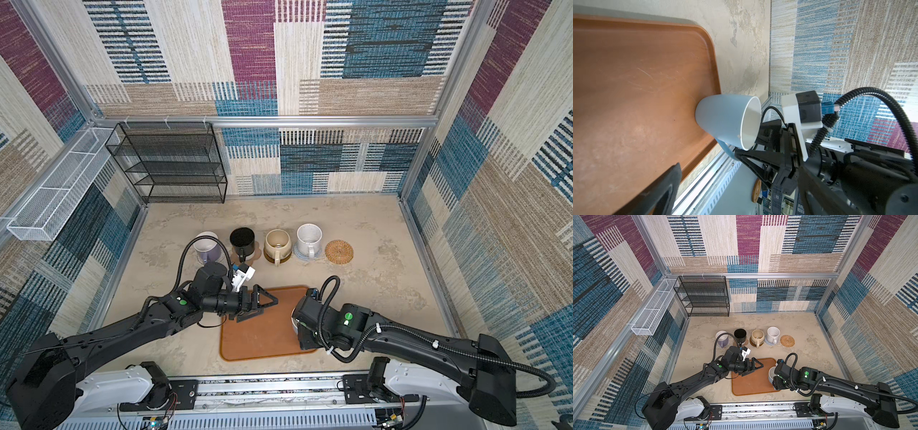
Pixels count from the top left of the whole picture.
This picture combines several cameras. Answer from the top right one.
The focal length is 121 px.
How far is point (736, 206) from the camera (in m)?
0.435
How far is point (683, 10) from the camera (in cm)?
18.6
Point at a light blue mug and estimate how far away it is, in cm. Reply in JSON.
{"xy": [725, 121], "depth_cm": 18.1}
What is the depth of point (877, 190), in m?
0.123
